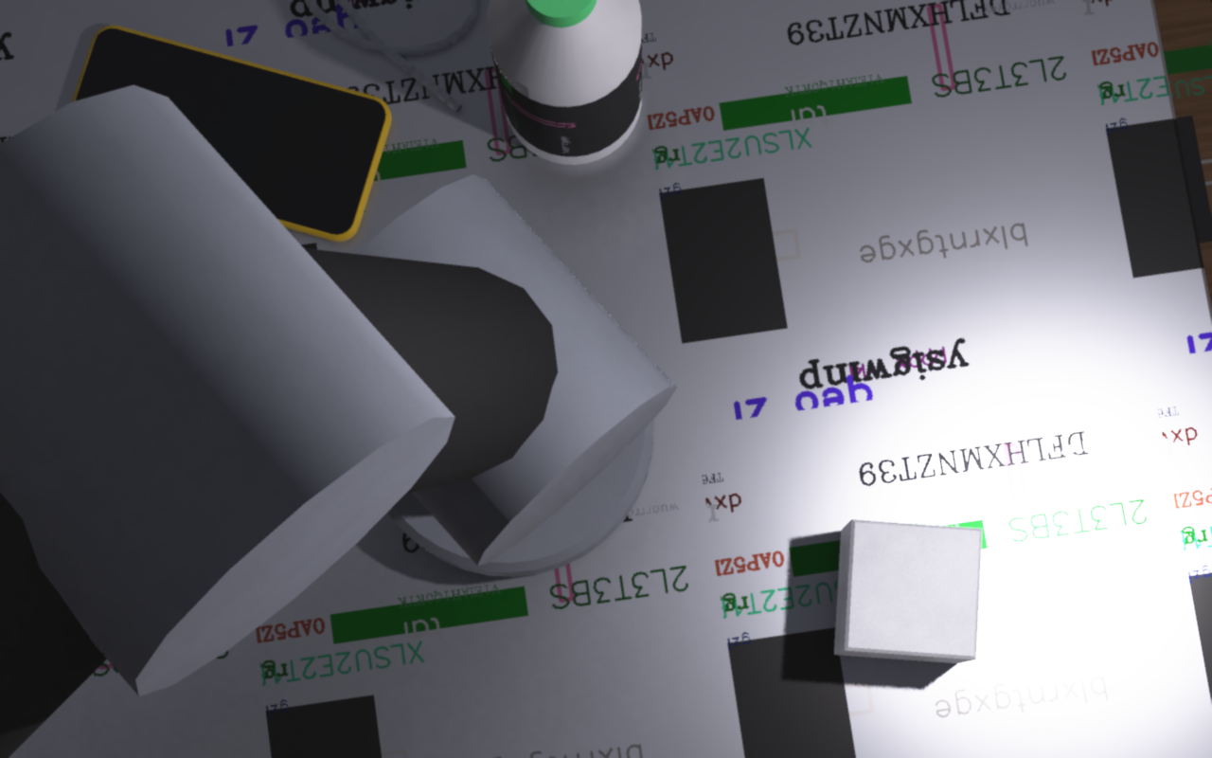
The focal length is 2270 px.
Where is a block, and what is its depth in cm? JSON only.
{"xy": [908, 591], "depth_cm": 97.2}
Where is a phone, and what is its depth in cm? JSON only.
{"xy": [258, 124], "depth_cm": 105.9}
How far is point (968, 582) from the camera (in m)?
0.97
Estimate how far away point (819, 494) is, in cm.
103.6
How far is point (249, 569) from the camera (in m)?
0.52
